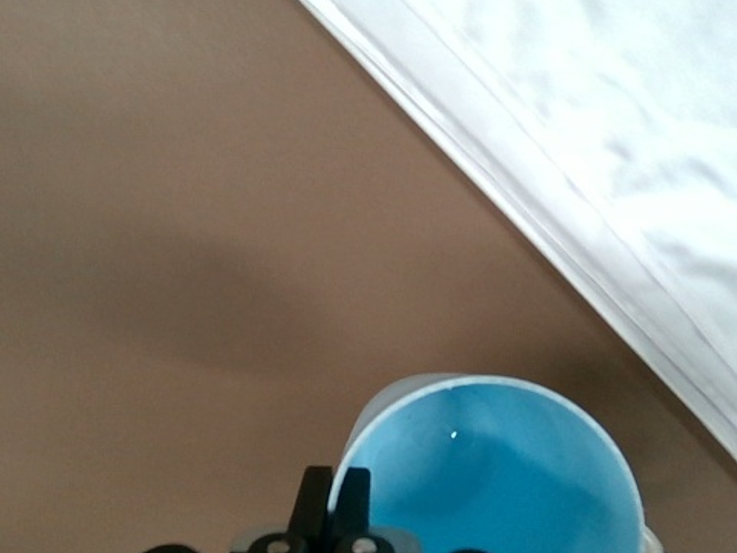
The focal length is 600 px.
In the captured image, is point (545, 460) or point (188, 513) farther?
point (188, 513)

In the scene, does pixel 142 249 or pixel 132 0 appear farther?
pixel 142 249

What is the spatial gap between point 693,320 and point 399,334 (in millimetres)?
178

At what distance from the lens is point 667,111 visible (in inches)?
13.10

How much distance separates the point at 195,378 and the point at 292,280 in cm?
9.0

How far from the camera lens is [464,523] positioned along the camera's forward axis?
20.2cm

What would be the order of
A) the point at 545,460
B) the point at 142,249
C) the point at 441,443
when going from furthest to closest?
the point at 142,249
the point at 441,443
the point at 545,460

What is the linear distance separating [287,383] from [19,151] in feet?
0.680

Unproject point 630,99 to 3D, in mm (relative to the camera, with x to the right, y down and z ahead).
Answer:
(146, -99, 331)

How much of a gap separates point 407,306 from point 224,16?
193mm

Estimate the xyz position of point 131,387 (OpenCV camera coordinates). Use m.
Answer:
(-0.150, 0.071, 0.376)

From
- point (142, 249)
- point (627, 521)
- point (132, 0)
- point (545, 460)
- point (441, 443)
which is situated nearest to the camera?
point (627, 521)

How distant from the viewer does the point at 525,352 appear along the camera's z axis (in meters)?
0.368

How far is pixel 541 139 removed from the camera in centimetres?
33.5

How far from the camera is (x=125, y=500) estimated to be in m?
0.394

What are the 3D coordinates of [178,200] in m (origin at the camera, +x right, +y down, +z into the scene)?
(-0.111, -0.044, 0.350)

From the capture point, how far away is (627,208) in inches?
13.50

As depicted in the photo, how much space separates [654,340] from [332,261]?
20.2 cm

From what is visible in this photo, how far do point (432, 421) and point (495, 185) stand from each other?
6.63 inches

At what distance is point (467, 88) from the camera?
1.079 ft

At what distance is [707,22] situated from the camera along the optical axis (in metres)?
0.323

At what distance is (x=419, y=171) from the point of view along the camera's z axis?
1.131 ft

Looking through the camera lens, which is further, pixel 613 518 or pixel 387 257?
pixel 387 257
